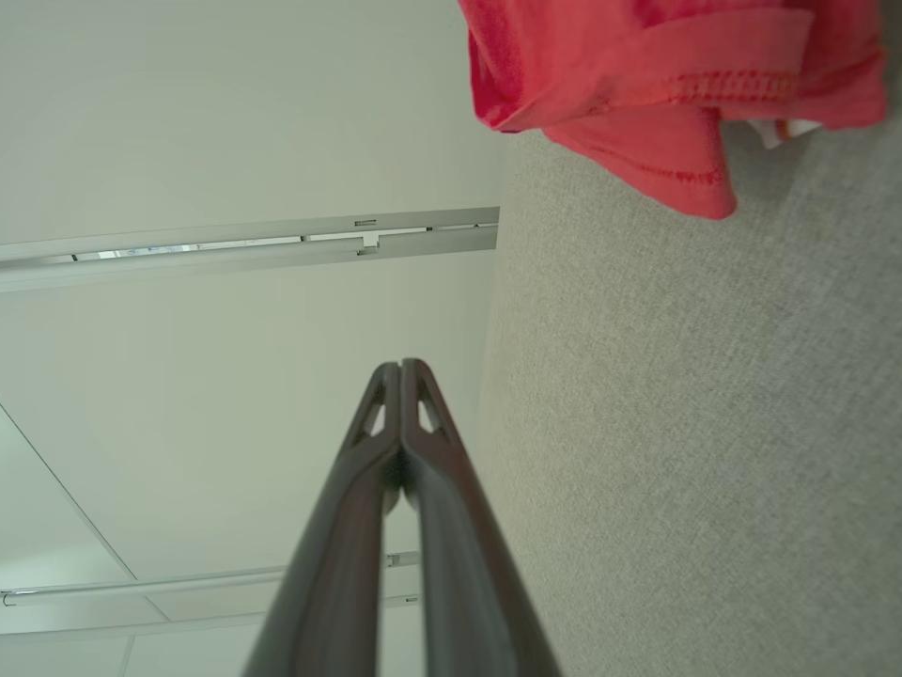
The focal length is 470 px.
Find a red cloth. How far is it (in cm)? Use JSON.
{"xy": [622, 73], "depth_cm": 11.0}
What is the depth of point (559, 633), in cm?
32.0
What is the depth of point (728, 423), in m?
0.162
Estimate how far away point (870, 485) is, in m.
0.117
